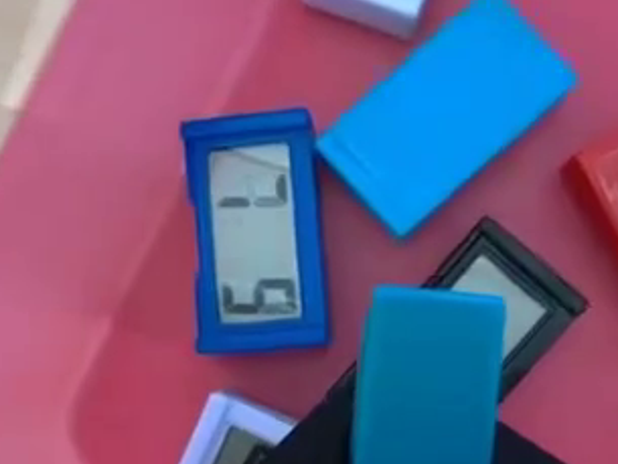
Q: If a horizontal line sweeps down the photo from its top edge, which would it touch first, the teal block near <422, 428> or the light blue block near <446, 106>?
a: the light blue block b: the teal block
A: a
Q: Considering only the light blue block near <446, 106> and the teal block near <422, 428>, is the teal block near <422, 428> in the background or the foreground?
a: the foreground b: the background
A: a
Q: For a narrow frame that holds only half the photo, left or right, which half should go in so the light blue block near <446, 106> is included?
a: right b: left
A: a
